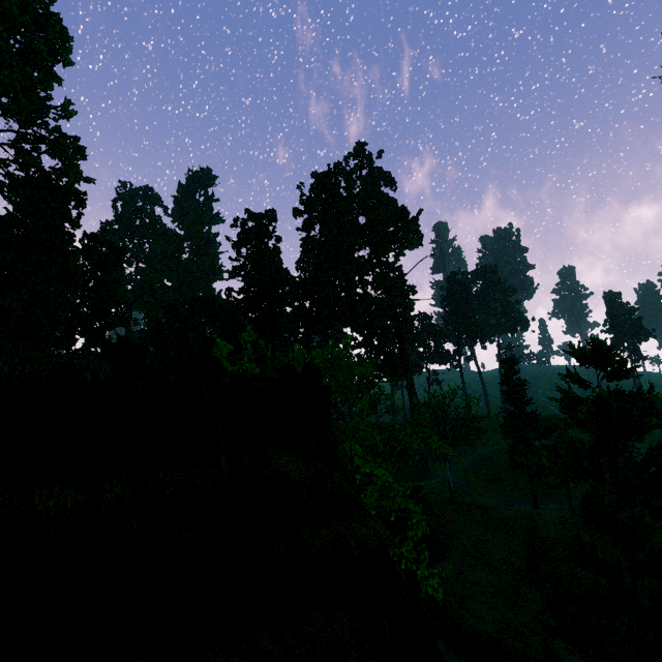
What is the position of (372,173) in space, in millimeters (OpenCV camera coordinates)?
(6945, -26151, 54875)

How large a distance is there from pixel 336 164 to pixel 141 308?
49.8 meters

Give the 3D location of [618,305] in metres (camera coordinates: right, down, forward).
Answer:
(61.84, -5.46, 71.31)

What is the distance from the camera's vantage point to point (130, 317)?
69.8 m

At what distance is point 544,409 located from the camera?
74250mm

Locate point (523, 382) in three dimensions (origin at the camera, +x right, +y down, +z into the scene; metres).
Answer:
(22.60, 6.00, 38.78)

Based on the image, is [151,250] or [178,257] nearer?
[178,257]

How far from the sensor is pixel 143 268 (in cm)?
6675

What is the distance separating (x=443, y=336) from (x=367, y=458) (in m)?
69.0

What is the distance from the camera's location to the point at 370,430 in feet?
19.2

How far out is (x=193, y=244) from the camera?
7200cm

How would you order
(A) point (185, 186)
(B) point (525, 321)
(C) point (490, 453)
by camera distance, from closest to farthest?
(C) point (490, 453), (B) point (525, 321), (A) point (185, 186)

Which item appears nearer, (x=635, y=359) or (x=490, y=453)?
(x=490, y=453)

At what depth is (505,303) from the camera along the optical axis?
240 ft

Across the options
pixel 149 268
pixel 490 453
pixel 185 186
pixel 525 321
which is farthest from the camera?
pixel 185 186

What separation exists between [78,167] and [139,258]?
39.8m

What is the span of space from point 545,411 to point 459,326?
29.0m

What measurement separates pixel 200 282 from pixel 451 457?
185ft

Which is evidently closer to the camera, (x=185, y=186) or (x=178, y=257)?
(x=178, y=257)

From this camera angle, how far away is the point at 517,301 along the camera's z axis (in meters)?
75.1

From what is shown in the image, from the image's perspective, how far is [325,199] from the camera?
1774 inches

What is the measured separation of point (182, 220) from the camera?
74.8m

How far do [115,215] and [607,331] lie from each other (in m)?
107
